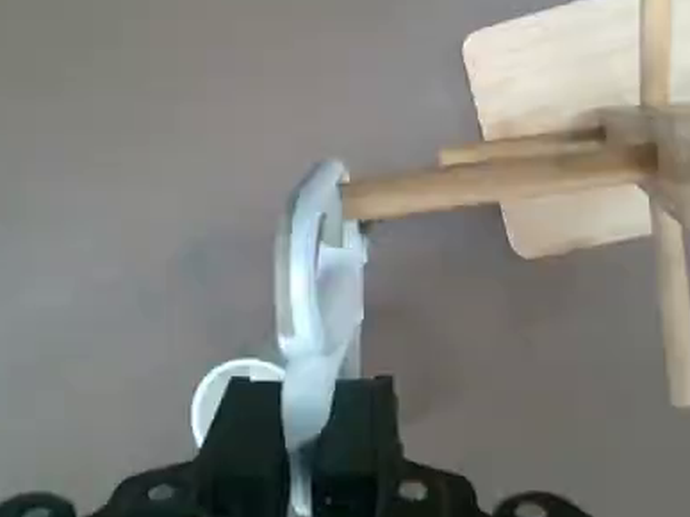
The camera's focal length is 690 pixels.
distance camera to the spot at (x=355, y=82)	0.50 metres
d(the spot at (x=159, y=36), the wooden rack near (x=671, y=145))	0.47 metres
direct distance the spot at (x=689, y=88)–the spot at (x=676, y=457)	0.25 metres
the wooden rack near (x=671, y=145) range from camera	0.14 metres
